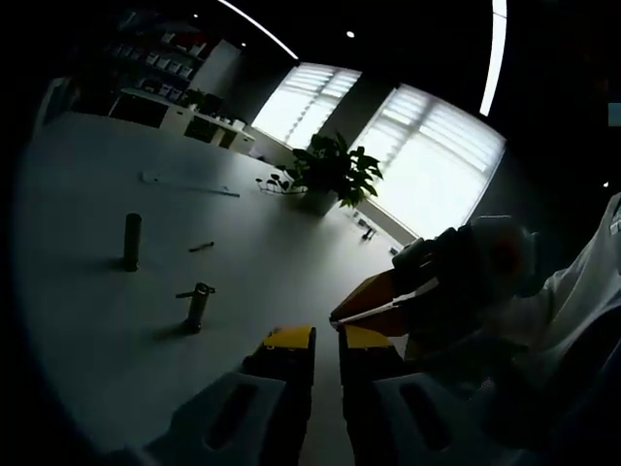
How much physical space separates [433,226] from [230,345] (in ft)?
7.748

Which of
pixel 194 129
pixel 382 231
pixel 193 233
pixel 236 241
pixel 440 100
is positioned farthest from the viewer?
pixel 194 129

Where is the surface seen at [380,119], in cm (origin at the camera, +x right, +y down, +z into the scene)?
(78.3, -158.2, 235.8)

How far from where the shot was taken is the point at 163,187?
0.326 meters

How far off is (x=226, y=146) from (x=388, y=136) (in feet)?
7.768

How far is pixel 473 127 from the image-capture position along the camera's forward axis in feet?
5.779

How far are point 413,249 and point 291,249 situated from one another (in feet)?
1.135

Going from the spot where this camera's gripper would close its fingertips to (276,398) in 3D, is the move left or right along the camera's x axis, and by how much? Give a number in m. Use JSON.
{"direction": "left", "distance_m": 0.020}

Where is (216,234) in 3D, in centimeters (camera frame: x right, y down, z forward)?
(-18.8, -0.6, 33.0)

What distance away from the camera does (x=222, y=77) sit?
133.31 inches

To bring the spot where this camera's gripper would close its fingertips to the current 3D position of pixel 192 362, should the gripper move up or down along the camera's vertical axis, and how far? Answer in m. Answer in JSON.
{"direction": "down", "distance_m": 0.057}

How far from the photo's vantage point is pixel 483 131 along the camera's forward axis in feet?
5.552

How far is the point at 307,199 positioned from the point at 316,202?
0.153ft

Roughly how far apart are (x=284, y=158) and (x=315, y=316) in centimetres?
314.1

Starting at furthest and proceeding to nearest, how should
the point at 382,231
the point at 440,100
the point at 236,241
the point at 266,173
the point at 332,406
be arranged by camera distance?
the point at 440,100
the point at 382,231
the point at 266,173
the point at 236,241
the point at 332,406

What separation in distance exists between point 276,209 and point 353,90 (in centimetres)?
288.0

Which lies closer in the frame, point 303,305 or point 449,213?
point 303,305

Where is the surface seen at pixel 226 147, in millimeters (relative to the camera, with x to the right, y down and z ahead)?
(-1475, -1390, 2688)

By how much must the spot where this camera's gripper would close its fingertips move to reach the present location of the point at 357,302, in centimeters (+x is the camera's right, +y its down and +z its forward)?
(1.9, -1.6, 1.4)

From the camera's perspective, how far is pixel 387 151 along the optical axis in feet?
7.653

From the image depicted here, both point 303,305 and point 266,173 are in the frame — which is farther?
point 266,173

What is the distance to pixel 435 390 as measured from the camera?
1.84 inches

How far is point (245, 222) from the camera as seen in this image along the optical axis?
43.5 centimetres

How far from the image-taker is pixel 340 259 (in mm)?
591

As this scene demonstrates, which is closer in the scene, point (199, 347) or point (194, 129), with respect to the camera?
point (199, 347)

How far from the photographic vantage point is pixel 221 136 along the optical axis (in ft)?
9.121

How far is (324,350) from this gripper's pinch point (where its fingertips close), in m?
0.169
